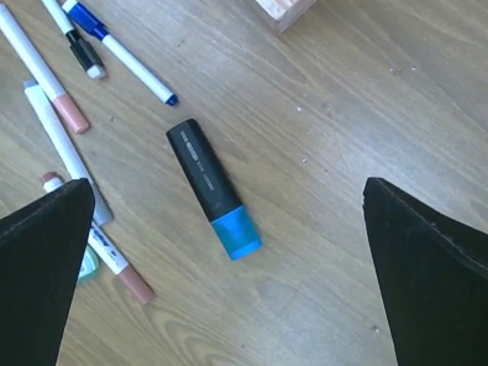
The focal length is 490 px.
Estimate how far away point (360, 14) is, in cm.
35.7
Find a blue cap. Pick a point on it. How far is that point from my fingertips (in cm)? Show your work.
Where the fingertips would meet: at (225, 189), depth ≈ 14.9 cm
Blue cap: at (235, 228), depth ≈ 34.6 cm
Forward = object depth - fingertip depth = 34.6 - 14.9 = 19.7 cm
Right of the fingertips ≈ -0.1 cm
Down from the fingertips ≈ 5.4 cm
Straight-line distance = √(forward² + right² + down²) = √(19.7² + (-0.1)² + 5.4²) = 20.4 cm
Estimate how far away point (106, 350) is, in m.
0.370
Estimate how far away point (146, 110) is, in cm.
36.8
